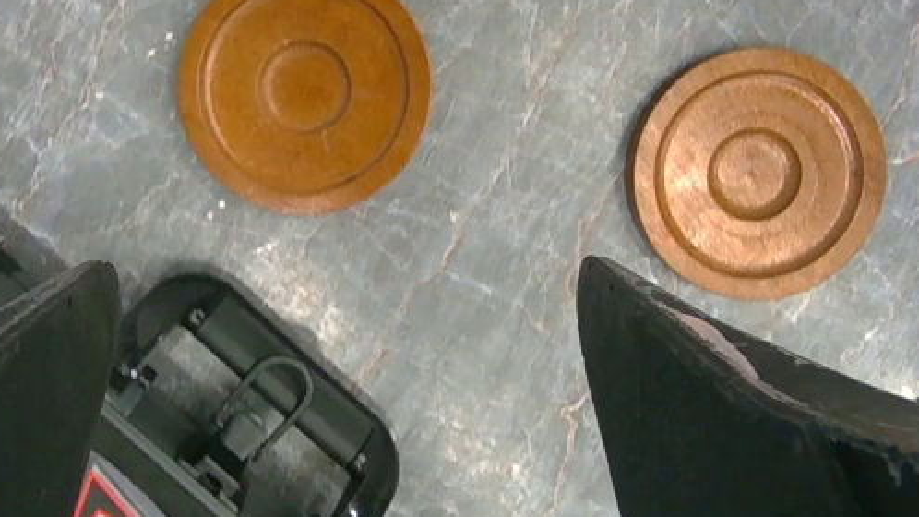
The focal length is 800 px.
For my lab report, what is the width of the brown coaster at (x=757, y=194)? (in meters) approximately 0.109 m
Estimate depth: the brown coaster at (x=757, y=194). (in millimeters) approximately 349 mm
